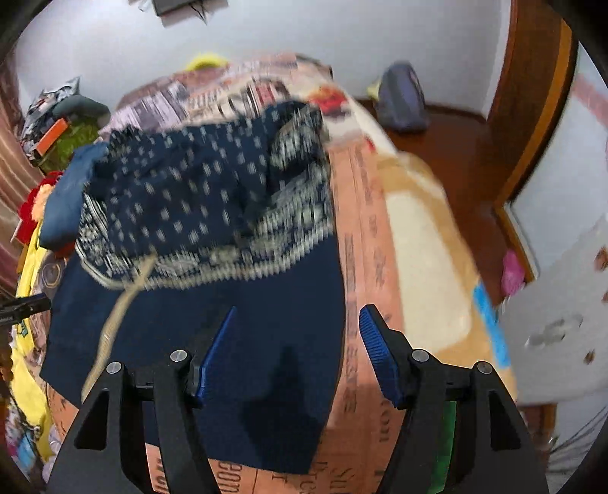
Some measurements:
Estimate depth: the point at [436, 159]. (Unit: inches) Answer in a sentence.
The camera sees the point at [436, 159] at a depth of 42 in.
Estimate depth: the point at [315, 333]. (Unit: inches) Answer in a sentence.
The camera sees the point at [315, 333] at a depth of 7 in.
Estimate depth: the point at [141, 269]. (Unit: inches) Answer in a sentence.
The camera sees the point at [141, 269] at a depth of 9 in.
